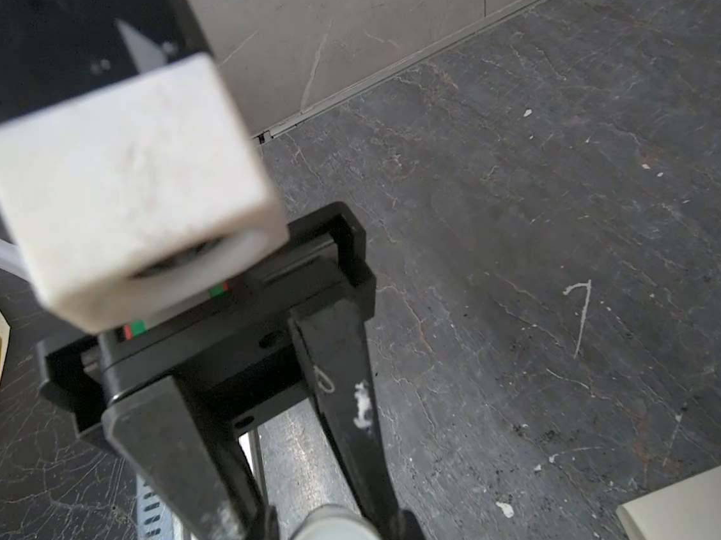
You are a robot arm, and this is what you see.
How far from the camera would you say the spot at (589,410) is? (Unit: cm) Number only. 34.4
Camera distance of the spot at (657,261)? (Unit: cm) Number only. 38.2
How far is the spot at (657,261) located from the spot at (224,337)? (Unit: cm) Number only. 39.1
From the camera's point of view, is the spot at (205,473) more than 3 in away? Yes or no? yes
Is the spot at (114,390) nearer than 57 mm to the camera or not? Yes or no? no
